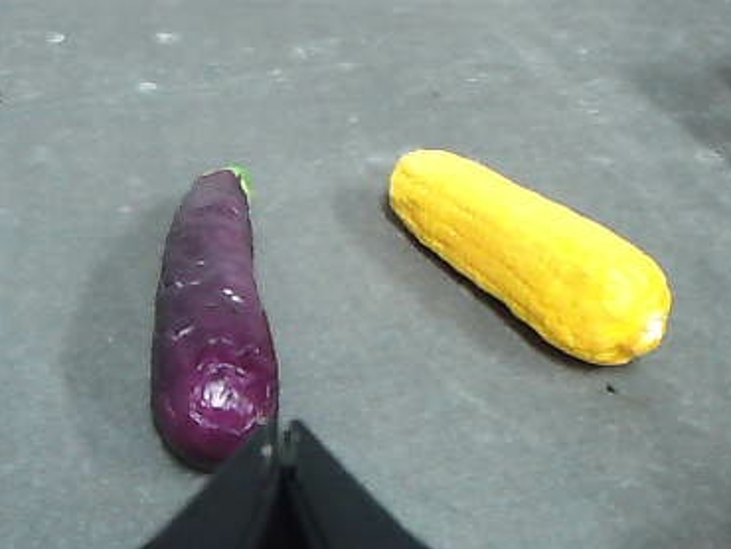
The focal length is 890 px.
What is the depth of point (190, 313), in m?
0.267
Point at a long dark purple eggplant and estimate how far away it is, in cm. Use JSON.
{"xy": [216, 376], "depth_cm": 24.7}
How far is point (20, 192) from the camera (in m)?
0.385
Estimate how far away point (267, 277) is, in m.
0.346
